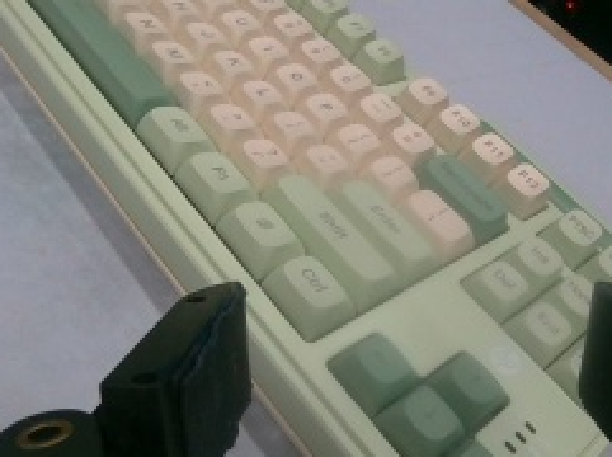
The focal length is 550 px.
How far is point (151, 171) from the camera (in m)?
0.168
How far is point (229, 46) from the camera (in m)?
0.211
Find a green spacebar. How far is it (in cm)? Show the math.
Pixel: (128, 82)
Edge pixels: (82, 68), (120, 38)
Size in the image = sqrt((120 - 82)^2 + (68 - 38)^2) = 48 px
Real size: about 1.7 cm
Distance = focal length * real size / size in the image = 550 * 1.7 / 48 = 19.5 cm
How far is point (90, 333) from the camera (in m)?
0.152
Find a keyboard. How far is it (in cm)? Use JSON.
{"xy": [303, 173], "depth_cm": 18.5}
